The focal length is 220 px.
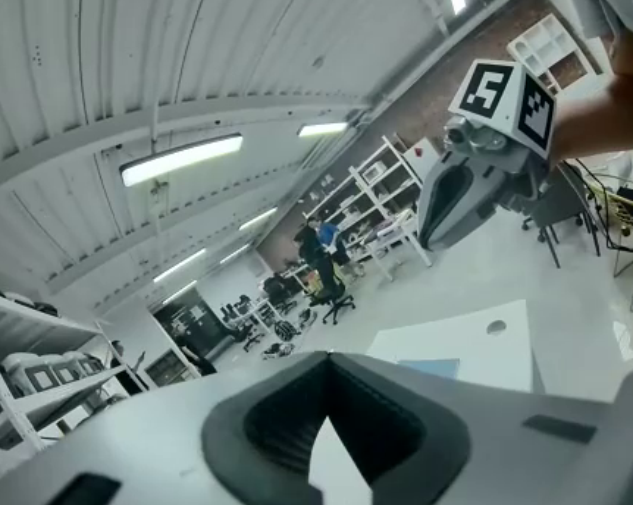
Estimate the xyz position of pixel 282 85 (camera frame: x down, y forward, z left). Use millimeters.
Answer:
(-1962, 2217, 411)

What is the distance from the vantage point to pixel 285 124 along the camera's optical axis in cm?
303.5

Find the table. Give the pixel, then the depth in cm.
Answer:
(486, 332), 53.0 cm

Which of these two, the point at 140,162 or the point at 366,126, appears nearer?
the point at 140,162

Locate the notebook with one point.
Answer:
[431,370]

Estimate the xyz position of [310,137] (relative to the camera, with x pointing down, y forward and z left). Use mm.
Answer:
(-2240, 3986, 124)

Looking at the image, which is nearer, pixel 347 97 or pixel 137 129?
pixel 137 129

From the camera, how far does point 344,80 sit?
2.79m

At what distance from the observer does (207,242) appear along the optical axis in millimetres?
4546

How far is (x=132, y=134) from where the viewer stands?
4.085 ft

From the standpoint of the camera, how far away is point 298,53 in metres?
1.86

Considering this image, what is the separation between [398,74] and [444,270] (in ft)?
11.70

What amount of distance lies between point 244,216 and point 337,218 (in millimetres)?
2195

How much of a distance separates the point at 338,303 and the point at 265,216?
2608mm

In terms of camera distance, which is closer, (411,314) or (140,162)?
(140,162)

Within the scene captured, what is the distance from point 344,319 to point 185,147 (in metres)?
3.05

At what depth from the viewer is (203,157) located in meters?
1.91

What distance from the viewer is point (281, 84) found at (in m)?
2.17

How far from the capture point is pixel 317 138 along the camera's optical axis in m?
4.23
